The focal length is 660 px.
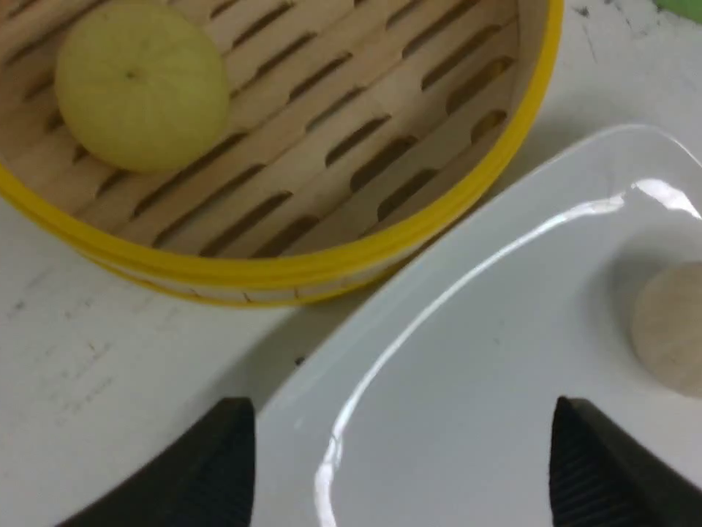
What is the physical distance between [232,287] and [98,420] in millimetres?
94

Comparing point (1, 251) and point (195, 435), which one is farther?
point (1, 251)

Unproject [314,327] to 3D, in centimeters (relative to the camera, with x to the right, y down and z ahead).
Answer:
(-1.5, 2.7, 27.5)

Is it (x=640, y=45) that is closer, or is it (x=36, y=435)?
(x=36, y=435)

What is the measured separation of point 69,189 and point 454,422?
0.172m

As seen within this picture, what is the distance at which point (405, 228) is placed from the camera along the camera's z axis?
0.722ft

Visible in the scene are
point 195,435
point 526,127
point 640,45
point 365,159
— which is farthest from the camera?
point 640,45

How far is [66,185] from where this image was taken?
0.802 ft

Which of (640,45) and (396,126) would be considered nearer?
(396,126)

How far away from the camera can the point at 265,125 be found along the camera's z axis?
0.260 m

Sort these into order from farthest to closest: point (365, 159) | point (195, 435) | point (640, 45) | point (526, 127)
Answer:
point (640, 45)
point (365, 159)
point (526, 127)
point (195, 435)

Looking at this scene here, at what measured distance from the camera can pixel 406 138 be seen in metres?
0.264

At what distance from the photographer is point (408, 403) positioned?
0.871ft

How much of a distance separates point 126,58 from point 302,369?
4.94 inches

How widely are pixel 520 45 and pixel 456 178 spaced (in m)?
0.062

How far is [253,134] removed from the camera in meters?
0.259

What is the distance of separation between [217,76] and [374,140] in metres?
0.064

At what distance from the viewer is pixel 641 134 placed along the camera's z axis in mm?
287

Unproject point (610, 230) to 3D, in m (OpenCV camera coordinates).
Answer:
(0.113, -0.014, 0.283)

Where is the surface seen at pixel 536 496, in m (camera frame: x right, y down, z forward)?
(0.075, 0.094, 0.264)

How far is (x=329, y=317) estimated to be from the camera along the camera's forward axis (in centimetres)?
27.5

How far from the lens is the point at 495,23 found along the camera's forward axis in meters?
0.272

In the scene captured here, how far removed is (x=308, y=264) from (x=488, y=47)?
0.413 ft
